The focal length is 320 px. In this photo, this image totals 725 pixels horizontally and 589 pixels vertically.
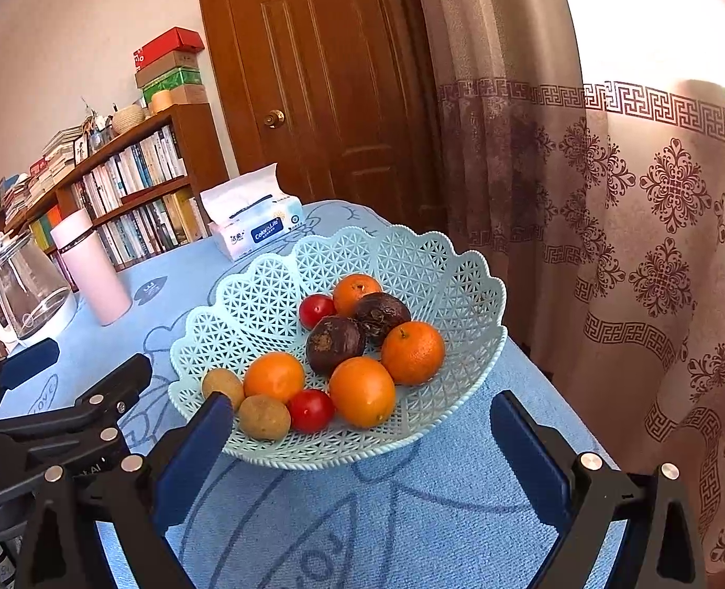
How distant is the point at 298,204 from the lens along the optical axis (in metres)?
0.455

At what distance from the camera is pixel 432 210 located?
1.219 m

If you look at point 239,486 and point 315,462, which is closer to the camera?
point 315,462

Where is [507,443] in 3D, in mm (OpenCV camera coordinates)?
(47, 48, 89)

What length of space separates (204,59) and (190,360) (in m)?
1.307

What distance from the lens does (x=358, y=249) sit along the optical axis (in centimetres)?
28.3

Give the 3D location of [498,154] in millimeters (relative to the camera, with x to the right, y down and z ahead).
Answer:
(325, -337, 671)

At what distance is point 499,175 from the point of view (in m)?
0.699

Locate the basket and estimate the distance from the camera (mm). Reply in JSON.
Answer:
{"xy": [415, 265], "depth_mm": 259}

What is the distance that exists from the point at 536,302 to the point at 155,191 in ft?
4.428

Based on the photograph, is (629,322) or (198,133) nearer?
(629,322)

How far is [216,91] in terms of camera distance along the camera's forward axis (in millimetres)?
983

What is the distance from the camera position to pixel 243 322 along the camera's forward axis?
25.2cm

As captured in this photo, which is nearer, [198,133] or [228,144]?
[198,133]

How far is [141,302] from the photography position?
0.386 metres

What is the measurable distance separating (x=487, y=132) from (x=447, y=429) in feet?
2.393

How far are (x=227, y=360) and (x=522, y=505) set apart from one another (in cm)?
21.3

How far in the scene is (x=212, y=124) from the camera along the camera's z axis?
1037 mm
